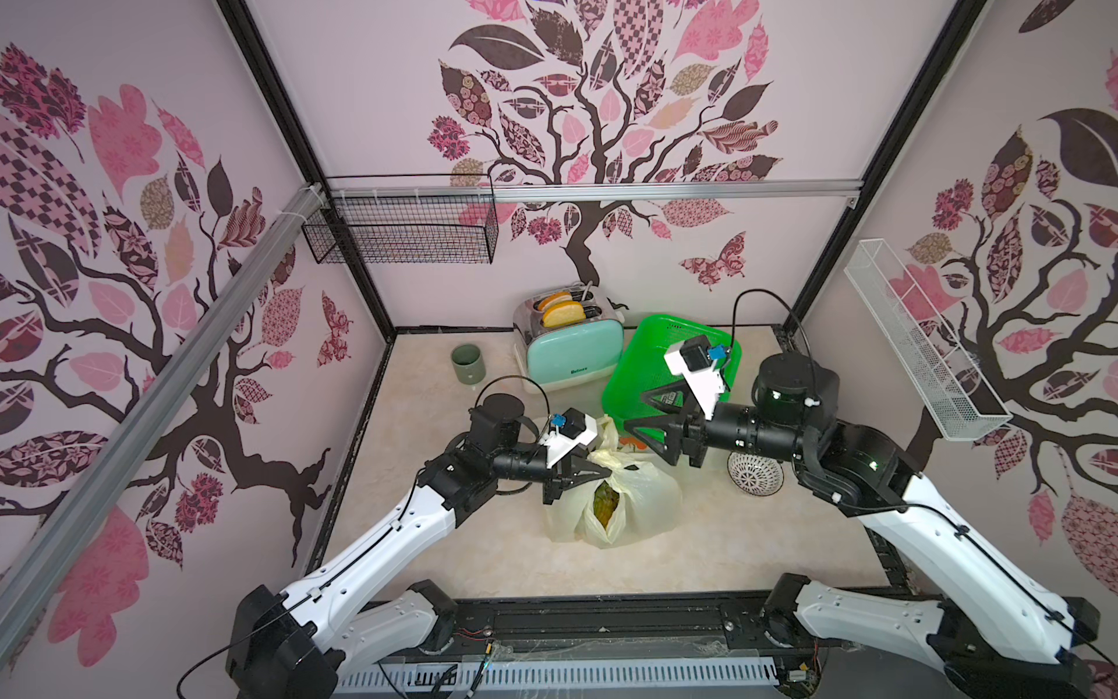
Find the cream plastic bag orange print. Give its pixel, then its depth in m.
(649, 497), 0.655 m
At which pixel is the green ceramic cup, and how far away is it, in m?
(467, 361), 1.063 m
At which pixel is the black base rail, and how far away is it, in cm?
(563, 630), 76.3 cm
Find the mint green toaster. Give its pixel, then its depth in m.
(549, 358), 0.977 m
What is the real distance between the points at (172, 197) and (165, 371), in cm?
24.9
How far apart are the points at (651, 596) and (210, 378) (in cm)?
84.1
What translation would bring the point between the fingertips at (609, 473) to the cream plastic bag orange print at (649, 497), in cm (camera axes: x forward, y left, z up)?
0.0, -6.2, -3.7
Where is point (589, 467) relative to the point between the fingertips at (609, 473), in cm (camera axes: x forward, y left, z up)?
-2.8, 3.2, 1.7
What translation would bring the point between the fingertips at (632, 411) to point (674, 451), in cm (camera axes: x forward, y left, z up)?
-6.9, -3.9, -4.0
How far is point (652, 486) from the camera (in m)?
0.653
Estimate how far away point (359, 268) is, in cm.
106.2
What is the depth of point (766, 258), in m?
1.115
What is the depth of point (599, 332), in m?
0.987
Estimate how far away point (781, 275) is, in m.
1.152
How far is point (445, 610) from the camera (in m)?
0.646
